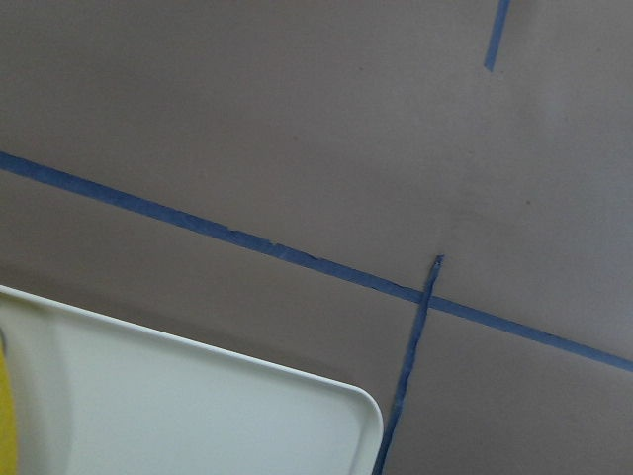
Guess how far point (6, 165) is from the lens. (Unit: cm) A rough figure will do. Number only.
27
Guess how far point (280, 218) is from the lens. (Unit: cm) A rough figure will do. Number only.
33
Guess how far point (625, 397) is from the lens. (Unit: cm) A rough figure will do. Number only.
45
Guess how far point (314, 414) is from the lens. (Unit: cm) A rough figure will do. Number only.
33
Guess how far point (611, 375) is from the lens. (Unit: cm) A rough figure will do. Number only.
44
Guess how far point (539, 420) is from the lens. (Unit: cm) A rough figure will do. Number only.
41
